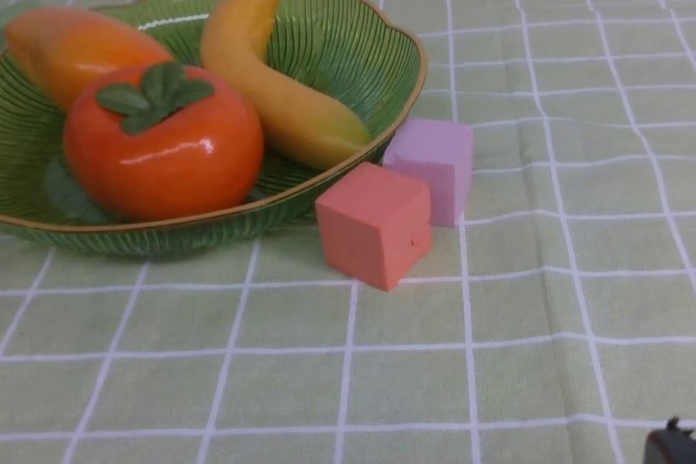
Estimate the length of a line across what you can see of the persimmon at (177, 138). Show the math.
Real size: about 8.4 cm
Endpoints: (65, 155), (260, 127)
Size in pixels = sqrt((260 - 65)^2 + (155 - 127)^2) = 197 px
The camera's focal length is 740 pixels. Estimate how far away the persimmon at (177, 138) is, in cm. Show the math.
Distance from the camera = focal length * real size / size in pixels = 740 * 8.4 / 197 = 31.6 cm
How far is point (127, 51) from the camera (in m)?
0.36
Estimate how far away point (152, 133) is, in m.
0.31
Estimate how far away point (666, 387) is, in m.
0.27
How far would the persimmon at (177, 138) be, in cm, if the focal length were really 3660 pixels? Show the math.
Distance from the camera = focal length * real size / size in pixels = 3660 * 8.4 / 197 = 156.1 cm
